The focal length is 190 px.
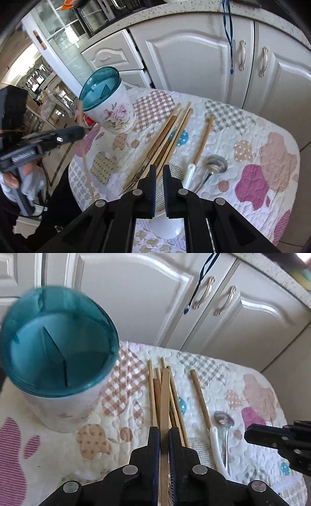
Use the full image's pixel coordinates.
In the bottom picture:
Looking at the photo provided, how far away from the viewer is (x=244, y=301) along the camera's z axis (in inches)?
19.19

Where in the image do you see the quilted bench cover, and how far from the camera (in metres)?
(258, 383), 0.436 metres

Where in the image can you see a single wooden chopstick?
(164, 464)

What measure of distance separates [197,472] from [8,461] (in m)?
0.239

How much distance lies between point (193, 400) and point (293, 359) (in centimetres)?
60.2

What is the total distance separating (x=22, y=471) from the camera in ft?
0.574

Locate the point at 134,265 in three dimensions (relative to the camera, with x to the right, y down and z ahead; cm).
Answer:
(-4.9, -26.4, 38.3)

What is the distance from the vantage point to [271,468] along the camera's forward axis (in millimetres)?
296

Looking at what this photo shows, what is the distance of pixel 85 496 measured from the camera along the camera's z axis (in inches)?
2.39

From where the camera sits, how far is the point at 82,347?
0.213 meters

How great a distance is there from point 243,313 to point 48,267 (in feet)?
1.829

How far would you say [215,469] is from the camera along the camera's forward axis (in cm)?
26.6

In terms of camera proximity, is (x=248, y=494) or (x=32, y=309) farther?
(x=32, y=309)

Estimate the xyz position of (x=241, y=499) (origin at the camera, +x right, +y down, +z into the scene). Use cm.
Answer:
(3.3, 4.6, 5.7)

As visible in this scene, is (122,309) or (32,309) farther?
(122,309)

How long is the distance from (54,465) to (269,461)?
14.78 inches

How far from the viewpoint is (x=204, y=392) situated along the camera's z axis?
0.356 metres

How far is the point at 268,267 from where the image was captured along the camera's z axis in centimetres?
36.9

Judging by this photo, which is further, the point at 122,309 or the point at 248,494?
the point at 122,309
